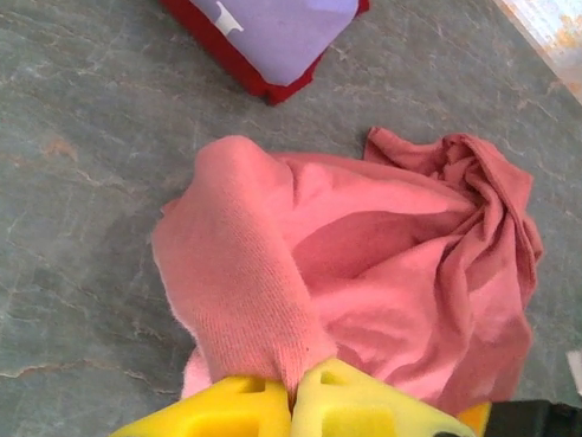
> In this picture, how far from the camera is the surface at column 127, row 206?
A) 0.195 meters
B) 0.306 meters
B
> which one closer to camera, the surface at column 111, row 76 or the surface at column 239, row 325?
A) the surface at column 239, row 325
B) the surface at column 111, row 76
A
> Depth estimate for the surface at column 11, row 226, please.
A) 0.578 meters
B) 0.397 meters
C) 0.841 meters
D) 0.273 meters
D
> The surface at column 150, row 197 — depth?
A) 0.314 meters
B) 0.156 meters
C) 0.078 meters
D) 0.039 meters
A
> Estimate depth: the surface at column 324, row 346.
A) 0.048 meters
B) 0.161 meters
C) 0.026 meters
D) 0.088 meters
D
> What distance separates the surface at column 111, row 76 from the surface at column 150, row 197?
A) 0.147 meters
B) 0.251 meters
C) 0.050 meters
D) 0.086 meters
D
> What's the distance to the surface at column 84, row 231 from the camera position?
A) 1.115 meters
B) 0.149 meters
C) 0.571 meters
D) 0.292 meters
D
